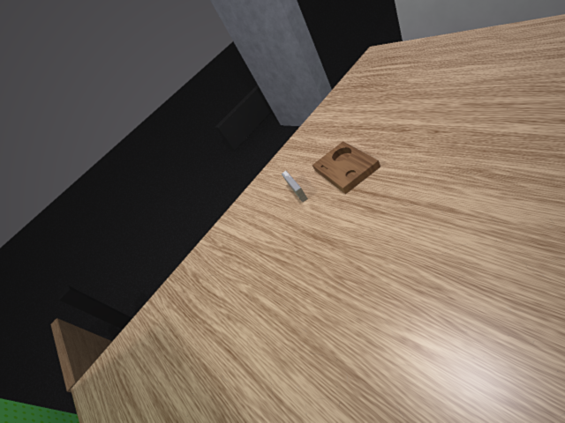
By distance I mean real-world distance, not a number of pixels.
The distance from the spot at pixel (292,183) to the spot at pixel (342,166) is 8 centimetres.
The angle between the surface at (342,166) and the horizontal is 0 deg.
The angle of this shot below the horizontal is 40 deg.
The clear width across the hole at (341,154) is 3 centimetres.
